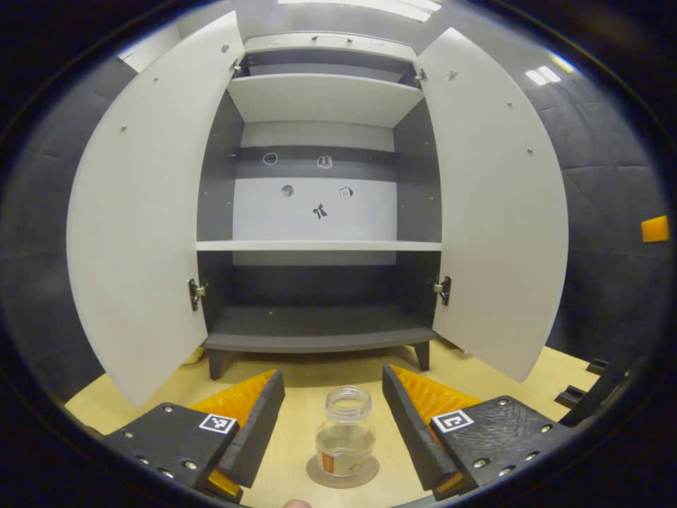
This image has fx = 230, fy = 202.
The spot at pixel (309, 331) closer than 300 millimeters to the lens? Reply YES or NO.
NO.
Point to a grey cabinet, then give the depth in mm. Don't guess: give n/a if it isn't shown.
(319, 212), 673 millimeters
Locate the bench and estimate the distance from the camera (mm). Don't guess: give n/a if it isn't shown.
n/a
